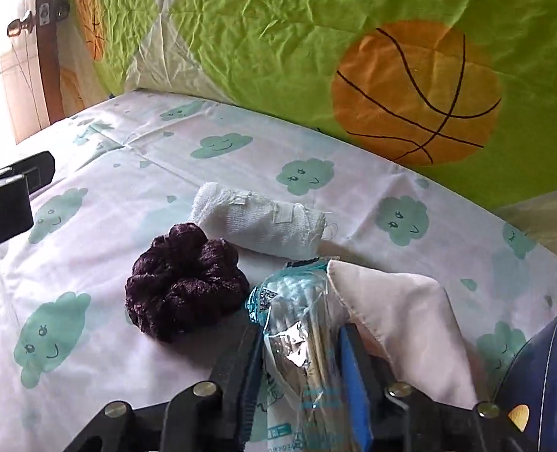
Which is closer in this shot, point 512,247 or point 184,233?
point 184,233

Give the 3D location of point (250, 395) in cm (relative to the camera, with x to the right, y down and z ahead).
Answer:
(-0.9, 5.1, 8.1)

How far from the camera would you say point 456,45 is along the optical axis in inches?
6.59

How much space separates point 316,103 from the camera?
0.281m

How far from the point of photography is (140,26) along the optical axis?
1.082 ft

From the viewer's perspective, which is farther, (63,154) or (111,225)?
(63,154)

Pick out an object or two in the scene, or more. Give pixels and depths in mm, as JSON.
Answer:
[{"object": "pink cloth", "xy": [412, 319], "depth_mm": 108}, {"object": "bed", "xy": [109, 260], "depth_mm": 170}, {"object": "white gauze roll", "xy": [261, 222], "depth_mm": 167}, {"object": "dark purple scrunchie", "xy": [184, 285], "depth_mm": 129}, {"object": "cotton-swab bag", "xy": [296, 333], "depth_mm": 106}, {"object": "blue round tin", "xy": [545, 368], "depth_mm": 84}]

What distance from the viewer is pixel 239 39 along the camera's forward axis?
10.73 inches

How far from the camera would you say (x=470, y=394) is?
84 millimetres

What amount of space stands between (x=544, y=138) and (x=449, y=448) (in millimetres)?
244

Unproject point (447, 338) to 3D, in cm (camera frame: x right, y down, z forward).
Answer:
(6.8, 4.4, 10.1)

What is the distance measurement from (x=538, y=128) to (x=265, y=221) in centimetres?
22.7

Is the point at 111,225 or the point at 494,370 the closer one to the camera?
the point at 494,370

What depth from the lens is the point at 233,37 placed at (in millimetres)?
275

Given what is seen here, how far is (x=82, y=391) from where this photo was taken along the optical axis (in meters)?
0.106

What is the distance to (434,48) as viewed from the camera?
18.0 cm

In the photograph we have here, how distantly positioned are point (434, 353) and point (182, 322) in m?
0.108

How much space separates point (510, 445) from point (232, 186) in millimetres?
235
